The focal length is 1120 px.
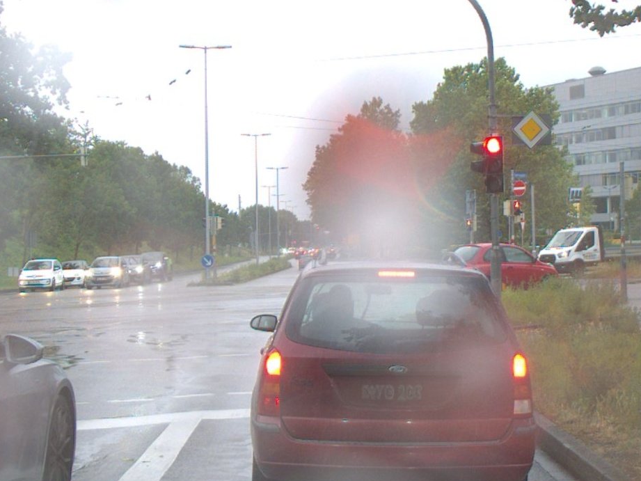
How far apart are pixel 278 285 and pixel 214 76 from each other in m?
45.5

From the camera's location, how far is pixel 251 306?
615cm

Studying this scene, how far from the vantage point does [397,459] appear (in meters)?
6.00

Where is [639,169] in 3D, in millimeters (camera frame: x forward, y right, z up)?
(7046, 2017, 428)

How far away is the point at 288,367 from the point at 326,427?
0.78 m

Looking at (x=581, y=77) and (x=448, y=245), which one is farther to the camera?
(x=581, y=77)

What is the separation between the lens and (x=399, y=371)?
239 inches

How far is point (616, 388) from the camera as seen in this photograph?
30.9ft

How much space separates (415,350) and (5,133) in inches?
2402

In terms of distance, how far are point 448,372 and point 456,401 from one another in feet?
0.52

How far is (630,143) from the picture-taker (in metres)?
7.14

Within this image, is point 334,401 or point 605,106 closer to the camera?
point 334,401

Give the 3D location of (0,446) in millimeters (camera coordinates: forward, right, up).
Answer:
(5166, -1462, -896)

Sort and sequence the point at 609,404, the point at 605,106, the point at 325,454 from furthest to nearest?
the point at 609,404 → the point at 605,106 → the point at 325,454

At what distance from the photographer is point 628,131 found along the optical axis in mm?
7140

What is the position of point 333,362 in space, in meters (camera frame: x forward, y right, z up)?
(6.09, 0.07, -0.63)

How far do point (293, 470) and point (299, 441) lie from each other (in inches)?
5.9

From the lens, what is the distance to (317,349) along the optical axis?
6.07 m

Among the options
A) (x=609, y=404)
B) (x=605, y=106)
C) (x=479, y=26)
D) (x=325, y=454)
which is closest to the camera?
(x=325, y=454)

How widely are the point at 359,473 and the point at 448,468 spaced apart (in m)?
0.48

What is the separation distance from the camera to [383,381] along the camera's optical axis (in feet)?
19.8

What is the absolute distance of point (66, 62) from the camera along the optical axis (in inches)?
2581

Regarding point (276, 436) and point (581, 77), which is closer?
point (276, 436)
